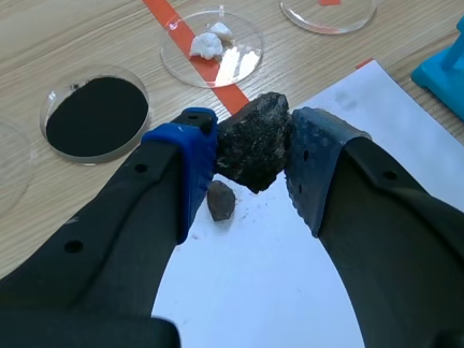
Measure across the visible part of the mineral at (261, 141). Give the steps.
Actual size ≈ 2.4 cm
Opposite edges: (218, 138), (289, 144)
Size in the image = √((289 - 218)² + (144 - 138)²) = 71 px
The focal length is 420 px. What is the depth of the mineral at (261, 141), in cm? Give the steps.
Depth = focal length × actual size / size in the image = 420 × 2.4 / 71 = 14.2 cm
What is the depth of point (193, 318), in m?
0.256
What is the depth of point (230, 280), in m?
0.267
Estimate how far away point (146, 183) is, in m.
0.096
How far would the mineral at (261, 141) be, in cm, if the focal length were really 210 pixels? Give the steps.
Depth = focal length × actual size / size in the image = 210 × 2.4 / 71 = 7.1 cm
